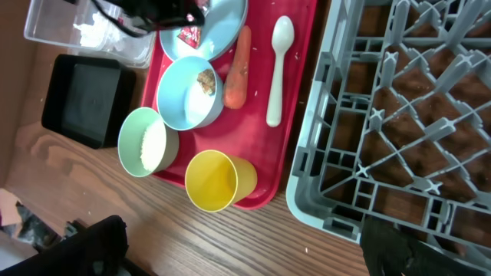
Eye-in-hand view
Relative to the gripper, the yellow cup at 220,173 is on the left.
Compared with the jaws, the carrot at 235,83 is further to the left in the image.
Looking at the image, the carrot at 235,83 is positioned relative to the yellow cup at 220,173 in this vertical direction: up.
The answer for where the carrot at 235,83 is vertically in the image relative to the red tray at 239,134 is up.
